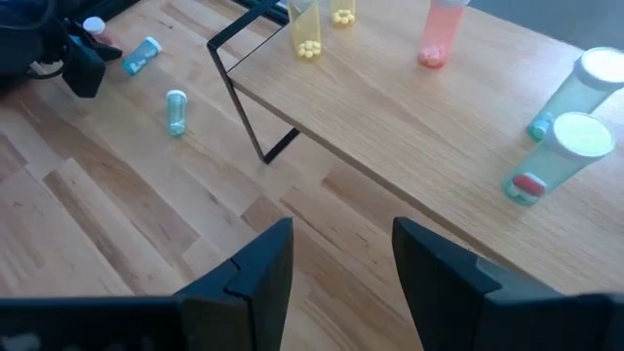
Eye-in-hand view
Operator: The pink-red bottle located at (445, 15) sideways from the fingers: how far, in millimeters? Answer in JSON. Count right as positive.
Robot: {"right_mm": 77}
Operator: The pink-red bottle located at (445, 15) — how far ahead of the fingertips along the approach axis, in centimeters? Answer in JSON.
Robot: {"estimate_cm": 14.8}
